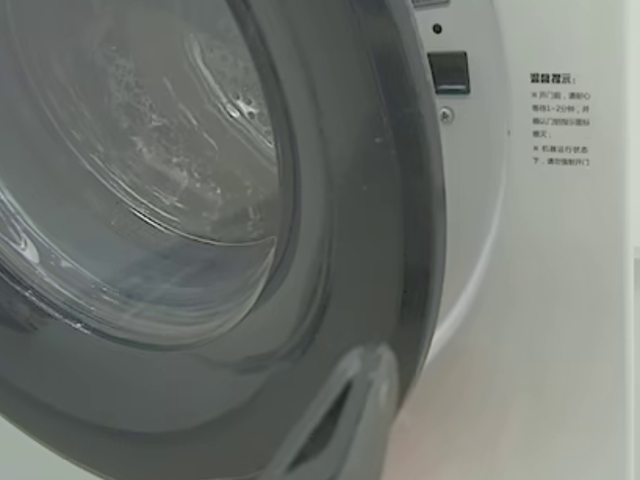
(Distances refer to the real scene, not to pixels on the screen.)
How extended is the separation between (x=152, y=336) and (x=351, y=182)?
0.238m

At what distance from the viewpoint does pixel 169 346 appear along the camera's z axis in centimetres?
49.0

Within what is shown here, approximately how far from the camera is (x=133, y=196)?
54.4 cm

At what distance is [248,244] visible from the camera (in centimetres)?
50.2

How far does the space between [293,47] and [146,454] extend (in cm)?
28.2

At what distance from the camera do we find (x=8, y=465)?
0.659 metres

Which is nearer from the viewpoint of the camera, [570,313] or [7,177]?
[570,313]

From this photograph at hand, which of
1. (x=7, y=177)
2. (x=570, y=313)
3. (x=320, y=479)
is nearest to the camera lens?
(x=320, y=479)

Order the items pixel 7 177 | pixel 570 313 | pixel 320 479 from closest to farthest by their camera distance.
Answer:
pixel 320 479 → pixel 570 313 → pixel 7 177

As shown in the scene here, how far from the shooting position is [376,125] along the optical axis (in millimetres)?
284

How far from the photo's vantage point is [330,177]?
31.9 centimetres

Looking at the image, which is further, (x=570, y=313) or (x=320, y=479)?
(x=570, y=313)

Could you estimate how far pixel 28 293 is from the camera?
0.536 meters

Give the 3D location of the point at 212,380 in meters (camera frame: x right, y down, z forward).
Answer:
(-0.060, 0.082, 0.463)

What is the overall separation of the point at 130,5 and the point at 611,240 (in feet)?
0.973

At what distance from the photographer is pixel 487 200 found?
387 millimetres

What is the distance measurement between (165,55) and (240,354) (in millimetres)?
176

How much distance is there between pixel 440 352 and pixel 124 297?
21.6 cm

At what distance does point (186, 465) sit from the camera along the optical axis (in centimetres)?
46.4

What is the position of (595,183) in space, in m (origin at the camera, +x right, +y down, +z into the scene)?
(0.126, -0.027, 0.344)

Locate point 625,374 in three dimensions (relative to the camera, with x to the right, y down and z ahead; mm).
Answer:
(159, 71, 382)

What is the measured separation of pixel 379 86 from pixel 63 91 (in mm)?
309
